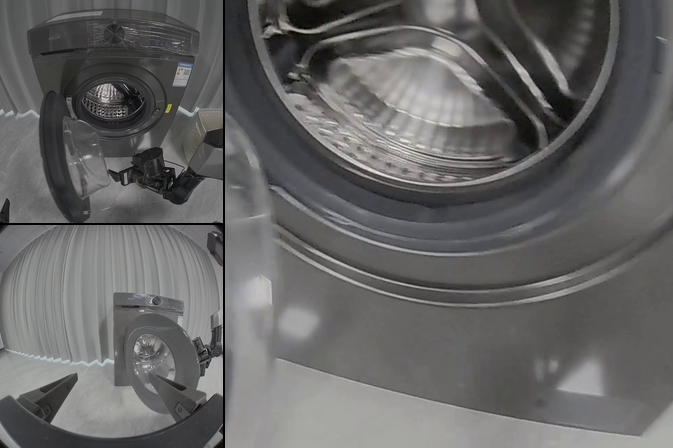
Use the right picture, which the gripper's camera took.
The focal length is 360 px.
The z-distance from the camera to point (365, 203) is 339 mm.
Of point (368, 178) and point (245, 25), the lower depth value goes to point (245, 25).
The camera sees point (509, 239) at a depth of 289 mm.
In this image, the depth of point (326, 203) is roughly 323 mm.
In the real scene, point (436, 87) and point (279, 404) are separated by 560 mm, point to point.
